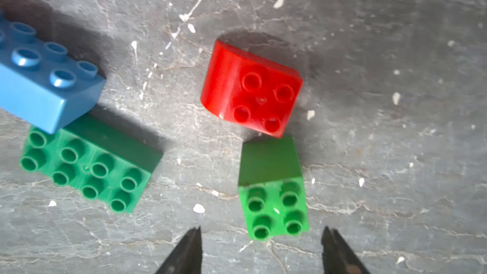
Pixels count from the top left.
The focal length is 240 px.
Prompt: Does the ray from the fingers go within 25 millimetres of the red square brick at pixel [252, 89]?
Response: No

Prompt: Please find the distance between the small green brick at pixel [273, 196] and the gripper's fingertips.
Response: It's 24 millimetres.

Prompt: If we only count the gripper's forward direction, how far is the red square brick at pixel [252, 89] from the fingertips?
Response: Looks like 43 millimetres.

